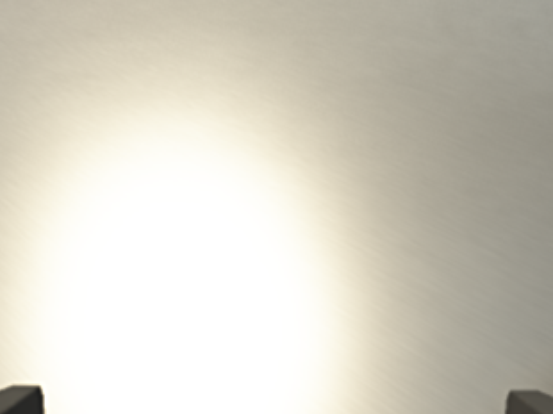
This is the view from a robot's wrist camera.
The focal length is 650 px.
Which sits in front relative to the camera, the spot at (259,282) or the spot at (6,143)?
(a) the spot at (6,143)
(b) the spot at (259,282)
b
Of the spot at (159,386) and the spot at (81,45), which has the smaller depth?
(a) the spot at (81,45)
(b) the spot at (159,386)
b
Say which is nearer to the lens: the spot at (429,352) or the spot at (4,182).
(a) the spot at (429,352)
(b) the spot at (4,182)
a
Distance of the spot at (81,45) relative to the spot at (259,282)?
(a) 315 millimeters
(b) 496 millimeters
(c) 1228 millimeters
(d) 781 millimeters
a
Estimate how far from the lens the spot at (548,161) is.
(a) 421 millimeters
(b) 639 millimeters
a
